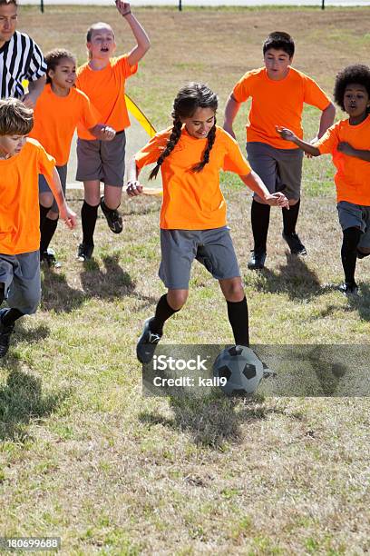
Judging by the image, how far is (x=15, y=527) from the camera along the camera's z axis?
11.6ft

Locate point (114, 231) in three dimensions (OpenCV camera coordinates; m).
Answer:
(-0.69, -0.46, 8.03)

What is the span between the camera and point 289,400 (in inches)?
189

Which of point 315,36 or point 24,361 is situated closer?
point 24,361

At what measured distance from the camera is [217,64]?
84.3 feet

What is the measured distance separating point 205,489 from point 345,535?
710mm

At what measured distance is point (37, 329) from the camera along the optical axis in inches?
231

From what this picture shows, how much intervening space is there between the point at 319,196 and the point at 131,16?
3.93m

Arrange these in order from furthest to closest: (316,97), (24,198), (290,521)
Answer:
(316,97)
(24,198)
(290,521)

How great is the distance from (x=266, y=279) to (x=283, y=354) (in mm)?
1671

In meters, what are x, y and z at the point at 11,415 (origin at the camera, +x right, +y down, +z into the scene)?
(-0.97, 0.77, 4.59)

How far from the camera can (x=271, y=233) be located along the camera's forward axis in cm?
847

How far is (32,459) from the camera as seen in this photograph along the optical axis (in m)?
4.14

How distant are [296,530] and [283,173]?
4484 millimetres

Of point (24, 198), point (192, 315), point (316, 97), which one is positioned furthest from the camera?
point (316, 97)

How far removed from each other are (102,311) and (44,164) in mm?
1572

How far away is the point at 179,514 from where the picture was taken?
363cm

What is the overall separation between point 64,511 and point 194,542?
0.63 metres

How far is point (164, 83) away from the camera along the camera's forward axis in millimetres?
21406

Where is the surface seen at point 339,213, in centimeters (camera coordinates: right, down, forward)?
(128, -54, 675)

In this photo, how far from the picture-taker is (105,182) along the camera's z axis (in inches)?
305

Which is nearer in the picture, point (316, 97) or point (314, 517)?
point (314, 517)

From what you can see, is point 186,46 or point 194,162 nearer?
point 194,162
